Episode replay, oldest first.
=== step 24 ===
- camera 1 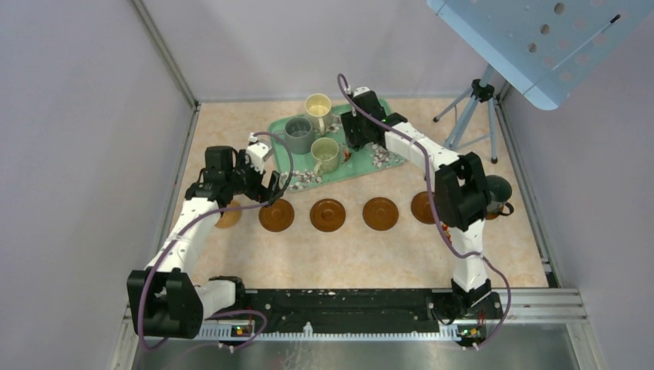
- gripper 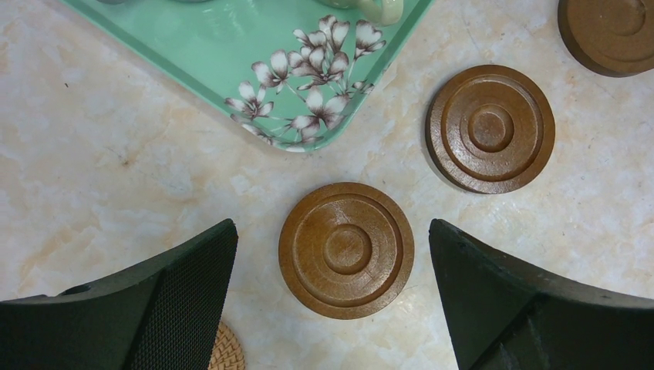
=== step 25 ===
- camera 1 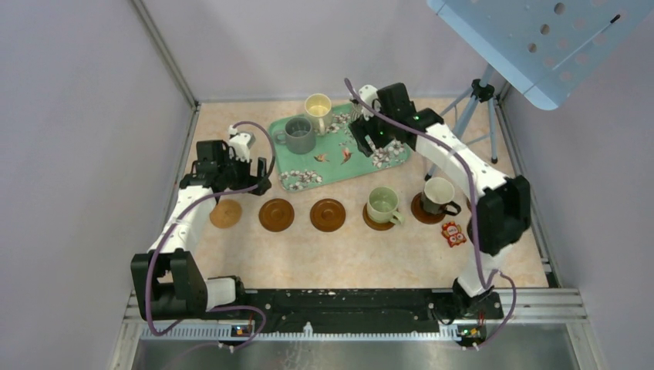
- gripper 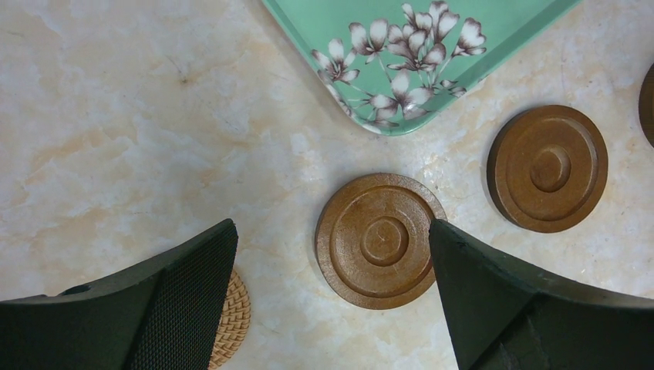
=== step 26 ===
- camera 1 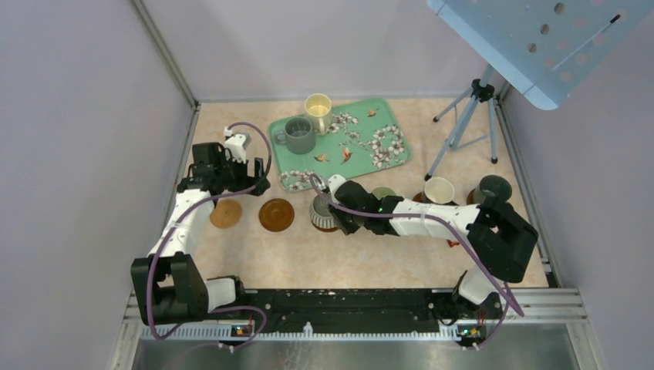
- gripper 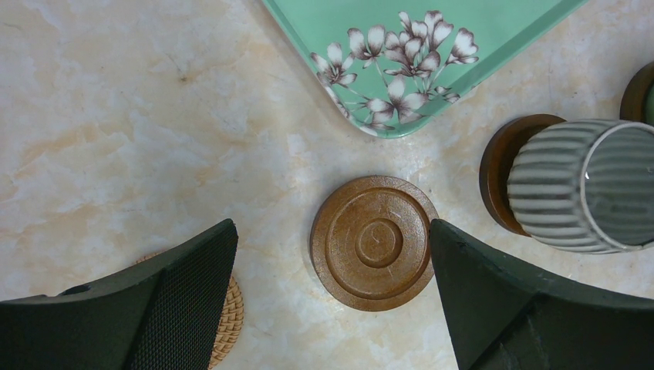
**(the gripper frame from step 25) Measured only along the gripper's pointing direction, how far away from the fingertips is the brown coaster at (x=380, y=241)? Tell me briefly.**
2.2 inches or so.

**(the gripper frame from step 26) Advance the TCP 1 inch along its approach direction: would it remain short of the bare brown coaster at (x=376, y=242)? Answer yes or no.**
Yes

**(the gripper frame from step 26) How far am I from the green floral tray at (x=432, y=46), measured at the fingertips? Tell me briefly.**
7.8 inches.

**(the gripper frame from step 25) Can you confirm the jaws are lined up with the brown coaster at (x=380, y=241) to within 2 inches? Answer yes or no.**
No

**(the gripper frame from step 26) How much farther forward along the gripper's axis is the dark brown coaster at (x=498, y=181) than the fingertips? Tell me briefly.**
About 4.1 inches, forward only.

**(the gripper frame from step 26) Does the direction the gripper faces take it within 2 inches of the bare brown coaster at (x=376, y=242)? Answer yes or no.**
No

